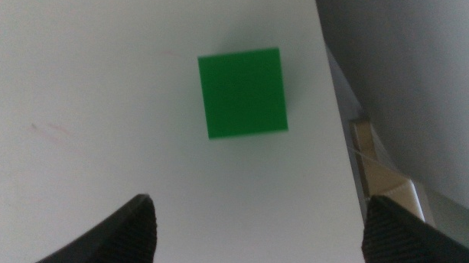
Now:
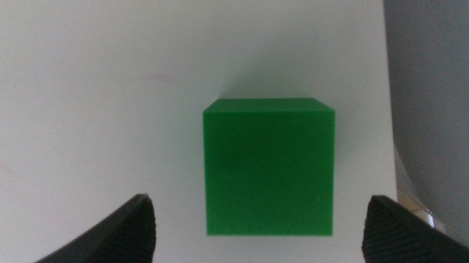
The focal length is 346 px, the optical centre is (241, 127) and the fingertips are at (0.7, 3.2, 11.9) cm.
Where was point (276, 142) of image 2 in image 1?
[247, 75]
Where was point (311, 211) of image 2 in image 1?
[273, 115]
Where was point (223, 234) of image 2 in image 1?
[220, 136]
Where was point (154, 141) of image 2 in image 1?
[168, 99]
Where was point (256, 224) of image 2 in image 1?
[240, 127]
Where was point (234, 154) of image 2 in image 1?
[221, 84]
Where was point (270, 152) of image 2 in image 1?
[244, 81]
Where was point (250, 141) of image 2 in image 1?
[231, 76]
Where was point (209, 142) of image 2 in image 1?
[205, 80]
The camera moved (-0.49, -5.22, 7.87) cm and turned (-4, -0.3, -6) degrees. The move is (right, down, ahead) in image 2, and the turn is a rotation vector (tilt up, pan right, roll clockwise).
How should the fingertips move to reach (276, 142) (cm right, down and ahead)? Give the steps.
Match in image 1: (247, 75)
Lens distortion: small
With the camera's turn undone = (247, 75) rotated by (4, 0.3, 6) degrees = (256, 51)
Parallax in y = 51 - 142 = -91 px
Pixels from centre = 51 - 127 = -76 px
Depth = (focal length * move down - pixels from centre * move ahead) / parallax = (346 * (-5.22) - (-76) * 7.87) / (-91) = (-1806.12 - (-598.12)) / (-91) = -1208 / (-91) = 13.3 cm
Right of the camera = (x - centre x) * depth / focal length = (276 - 241) * 13.3 / 346 = 1.3 cm
Down from the camera = (y - centre y) * depth / focal length = (142 - 127) * 13.3 / 346 = 0.6 cm
Offset = (right, down, depth) - fingertips = (1.3, 0.6, 13.3) - (0.7, 3.2, 11.9) = (0.6, -2.6, 1.4) cm
If I closed now, would that point be between the fingertips? no
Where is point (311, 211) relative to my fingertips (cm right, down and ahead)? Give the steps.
Match in image 1: (273, 115)
Lens distortion: small
With the camera's turn undone = (273, 115) rotated by (4, 0.3, 6) degrees = (277, 94)
Parallax in y = 94 - 211 = -117 px
Pixels from centre = 94 - 127 = -33 px
Depth = (focal length * move down - pixels from centre * move ahead) / parallax = (346 * (-5.22) - (-33) * 7.87) / (-117) = (-1806.12 - (-259.71)) / (-117) = -1546.41 / (-117) = 13.2 cm
Right of the camera = (x - centre x) * depth / focal length = (311 - 241) * 13.2 / 346 = 2.7 cm
Down from the camera = (y - centre y) * depth / focal length = (211 - 127) * 13.2 / 346 = 3.2 cm
Offset = (right, down, depth) - fingertips = (2.7, 3.2, 13.2) - (0.7, 3.2, 11.9) = (2.0, 0.0, 1.3) cm
If I closed now, would that point be between the fingertips? maybe
